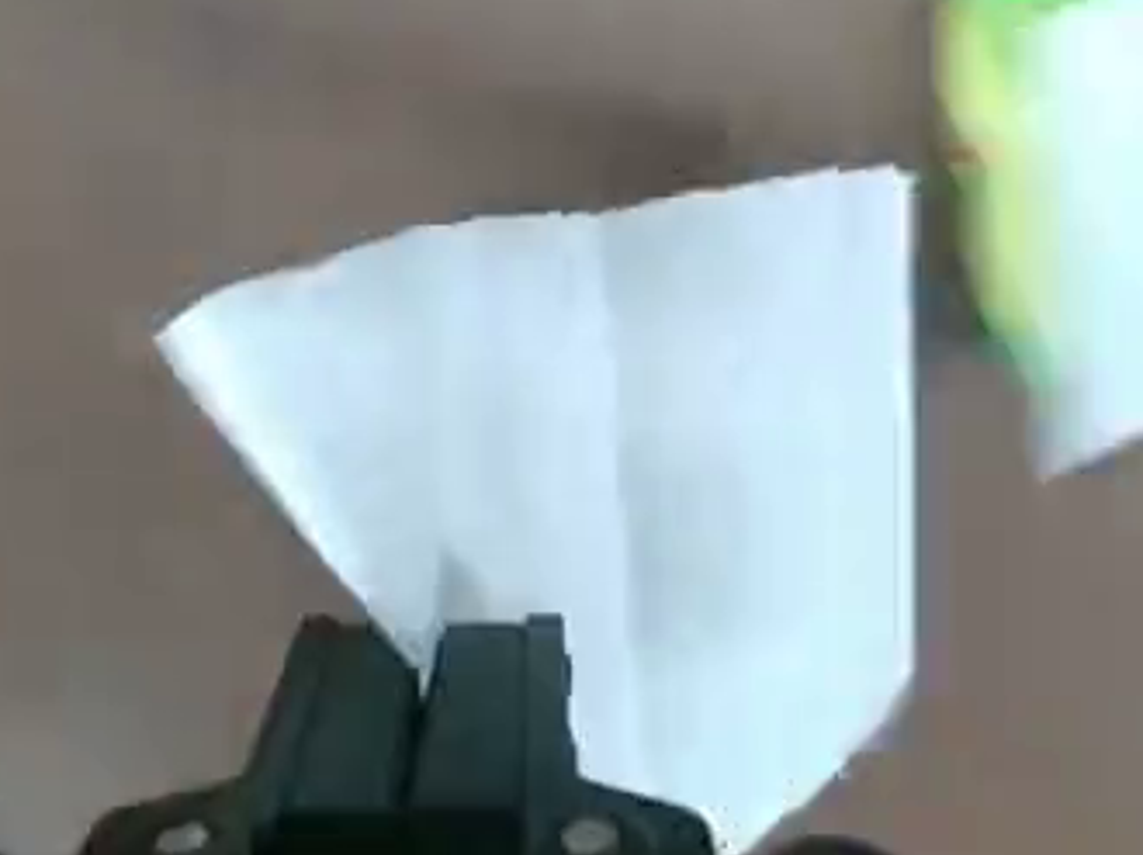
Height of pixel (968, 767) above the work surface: 0.0 cm
